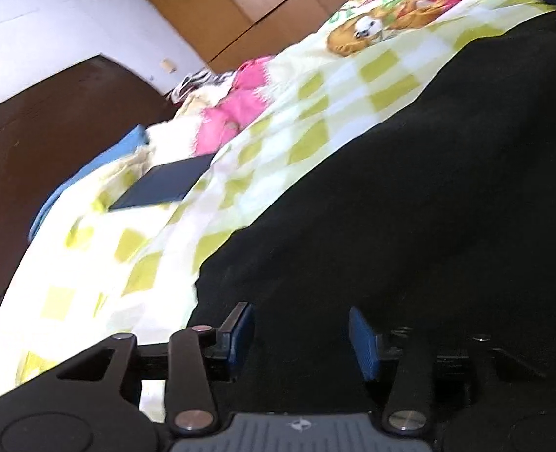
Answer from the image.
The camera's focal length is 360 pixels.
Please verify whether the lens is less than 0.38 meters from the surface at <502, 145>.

Yes

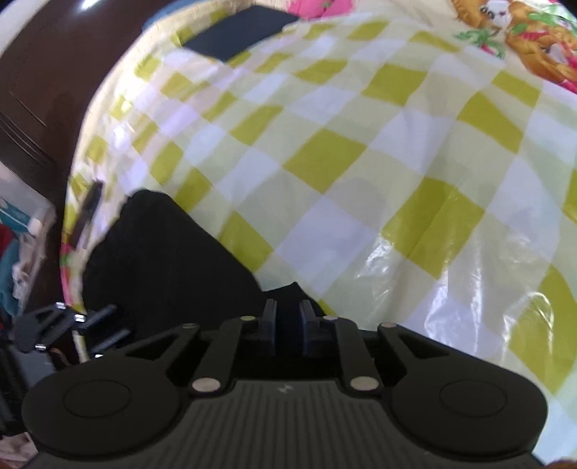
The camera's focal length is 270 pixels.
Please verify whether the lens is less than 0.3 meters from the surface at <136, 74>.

No

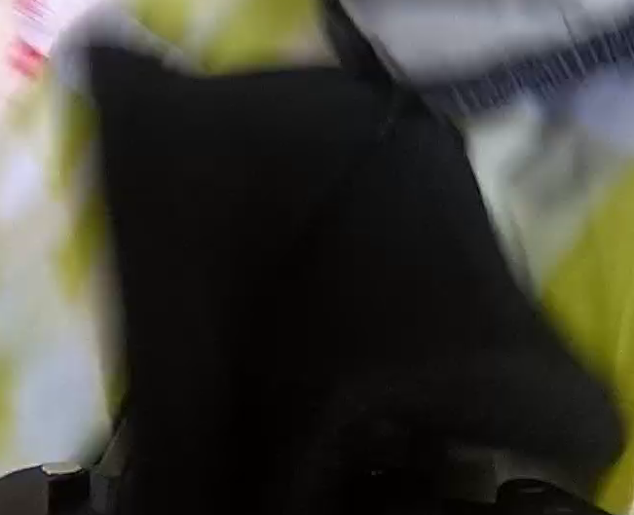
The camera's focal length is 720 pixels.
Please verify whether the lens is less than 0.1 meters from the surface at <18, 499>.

Yes

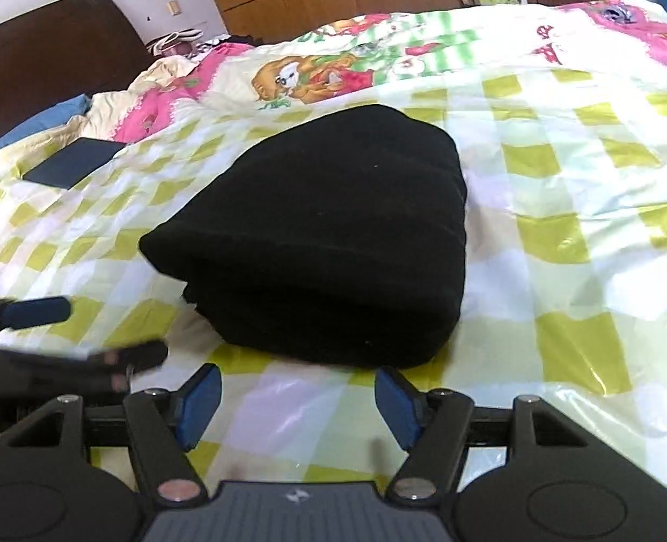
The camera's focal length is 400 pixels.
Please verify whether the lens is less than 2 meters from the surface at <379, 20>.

Yes

